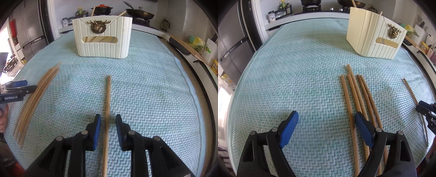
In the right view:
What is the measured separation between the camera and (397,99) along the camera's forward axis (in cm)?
12.9

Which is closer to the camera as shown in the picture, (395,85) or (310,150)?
(310,150)

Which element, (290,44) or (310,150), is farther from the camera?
(290,44)

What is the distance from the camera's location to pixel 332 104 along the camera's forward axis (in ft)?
0.421

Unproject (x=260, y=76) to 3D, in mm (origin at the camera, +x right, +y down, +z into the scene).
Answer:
(-164, -33, 160)

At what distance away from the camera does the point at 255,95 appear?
5.23 inches

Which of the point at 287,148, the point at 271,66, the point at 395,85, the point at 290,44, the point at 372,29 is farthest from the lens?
the point at 290,44

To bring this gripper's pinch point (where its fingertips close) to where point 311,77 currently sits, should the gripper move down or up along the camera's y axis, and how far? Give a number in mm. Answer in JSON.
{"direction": "up", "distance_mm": 59}

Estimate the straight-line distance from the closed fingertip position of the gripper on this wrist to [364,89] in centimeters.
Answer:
7.8

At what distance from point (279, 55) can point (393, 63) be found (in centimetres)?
34.6

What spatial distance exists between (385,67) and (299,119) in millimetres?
231

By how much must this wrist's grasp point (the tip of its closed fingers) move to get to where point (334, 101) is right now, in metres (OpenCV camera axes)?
(0.013, -0.017, 0.001)

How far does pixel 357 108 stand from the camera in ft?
0.402

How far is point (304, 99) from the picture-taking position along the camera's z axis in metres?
0.132

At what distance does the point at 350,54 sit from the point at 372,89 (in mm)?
112

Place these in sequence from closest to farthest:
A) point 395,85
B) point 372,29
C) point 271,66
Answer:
point 372,29 → point 395,85 → point 271,66

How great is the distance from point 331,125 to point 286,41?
12.19 inches

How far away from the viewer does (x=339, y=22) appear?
1.345 feet

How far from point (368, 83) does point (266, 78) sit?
0.222m

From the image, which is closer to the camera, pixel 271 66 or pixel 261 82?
pixel 261 82

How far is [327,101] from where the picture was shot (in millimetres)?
131

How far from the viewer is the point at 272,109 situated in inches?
4.74

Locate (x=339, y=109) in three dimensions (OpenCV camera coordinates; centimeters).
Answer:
(2.0, 2.9, 12.4)

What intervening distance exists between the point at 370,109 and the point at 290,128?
119mm

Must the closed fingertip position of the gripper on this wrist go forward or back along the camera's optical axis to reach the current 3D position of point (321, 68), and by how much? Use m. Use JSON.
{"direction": "forward", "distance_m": 0.039}

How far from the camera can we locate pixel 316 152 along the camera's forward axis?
8.9 cm

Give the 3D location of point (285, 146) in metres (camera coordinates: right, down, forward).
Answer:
(-0.059, 0.082, 0.090)
